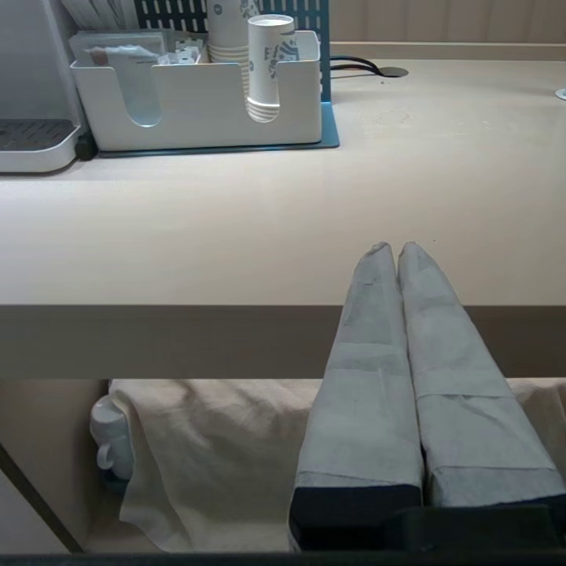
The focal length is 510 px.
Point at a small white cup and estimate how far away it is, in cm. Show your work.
Position in the image: (273, 28)
Endpoints: (249, 60), (297, 59)
Size in pixels = sqrt((297 - 249)^2 + (60 - 59)^2) = 48 px
Real size: about 5.5 cm
Depth = focal length * real size / size in pixels = 510 * 5.5 / 48 = 58.4 cm
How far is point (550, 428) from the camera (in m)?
0.715
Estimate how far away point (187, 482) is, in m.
0.757
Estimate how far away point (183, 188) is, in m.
0.567
